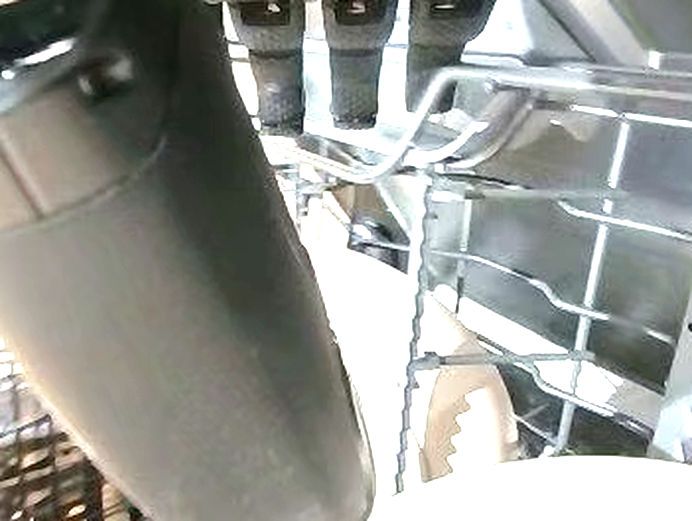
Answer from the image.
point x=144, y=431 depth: 0.077 m
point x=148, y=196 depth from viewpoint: 0.058 m
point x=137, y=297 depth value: 0.064 m
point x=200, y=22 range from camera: 0.062 m
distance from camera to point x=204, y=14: 0.063 m
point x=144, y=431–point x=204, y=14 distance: 0.052 m
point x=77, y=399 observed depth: 0.072 m
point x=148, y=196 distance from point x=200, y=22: 0.020 m
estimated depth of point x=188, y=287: 0.066 m
